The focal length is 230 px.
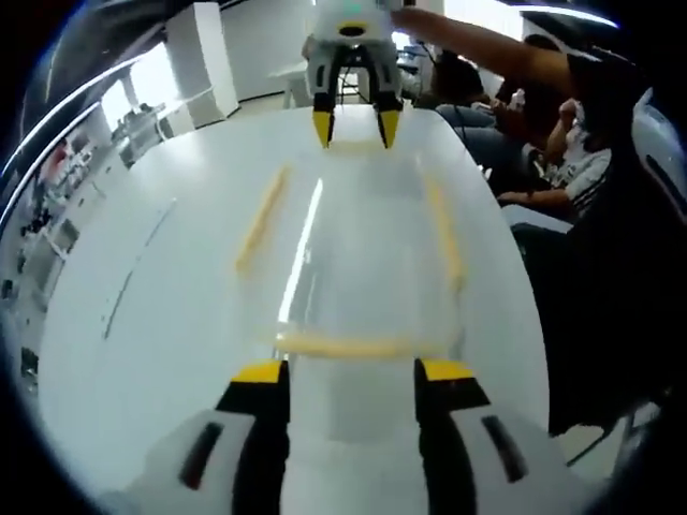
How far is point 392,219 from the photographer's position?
27.2cm

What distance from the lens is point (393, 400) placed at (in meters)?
0.15

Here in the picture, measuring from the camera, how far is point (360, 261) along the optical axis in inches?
9.38

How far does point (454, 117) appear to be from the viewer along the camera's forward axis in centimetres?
98.7

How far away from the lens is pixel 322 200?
30.0 centimetres

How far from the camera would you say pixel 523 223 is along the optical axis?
1.211 feet

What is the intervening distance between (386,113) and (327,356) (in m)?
0.25

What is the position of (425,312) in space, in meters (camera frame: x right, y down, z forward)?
(0.073, 0.053, 0.200)

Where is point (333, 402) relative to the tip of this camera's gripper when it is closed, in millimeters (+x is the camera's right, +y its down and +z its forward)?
(-9, 69, 32)

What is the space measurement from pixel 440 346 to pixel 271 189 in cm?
30.9

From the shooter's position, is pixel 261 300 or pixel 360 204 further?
pixel 360 204

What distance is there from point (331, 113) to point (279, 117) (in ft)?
1.50

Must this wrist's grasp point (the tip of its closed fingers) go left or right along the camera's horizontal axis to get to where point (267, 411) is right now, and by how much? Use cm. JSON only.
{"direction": "left", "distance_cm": 2.5}

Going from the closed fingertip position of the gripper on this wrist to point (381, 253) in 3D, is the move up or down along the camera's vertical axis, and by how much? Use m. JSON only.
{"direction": "up", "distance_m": 0.054}

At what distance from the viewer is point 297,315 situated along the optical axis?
0.20 m

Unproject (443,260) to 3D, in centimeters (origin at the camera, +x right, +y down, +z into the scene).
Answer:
(10.6, 0.4, 23.3)

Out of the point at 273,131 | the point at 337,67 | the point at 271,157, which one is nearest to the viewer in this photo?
the point at 337,67

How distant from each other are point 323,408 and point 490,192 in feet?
1.22

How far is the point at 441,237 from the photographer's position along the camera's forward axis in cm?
25.2

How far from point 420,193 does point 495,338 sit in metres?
0.21

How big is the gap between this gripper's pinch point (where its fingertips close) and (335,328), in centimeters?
7.4

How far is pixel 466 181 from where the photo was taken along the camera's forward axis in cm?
32.1

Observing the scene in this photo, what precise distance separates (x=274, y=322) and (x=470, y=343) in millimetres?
187

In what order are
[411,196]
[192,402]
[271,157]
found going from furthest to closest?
[271,157], [411,196], [192,402]

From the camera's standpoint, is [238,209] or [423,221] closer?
[423,221]

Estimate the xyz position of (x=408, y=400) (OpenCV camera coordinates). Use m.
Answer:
(0.050, 0.118, 0.154)

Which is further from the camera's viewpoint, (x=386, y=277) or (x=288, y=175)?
(x=288, y=175)
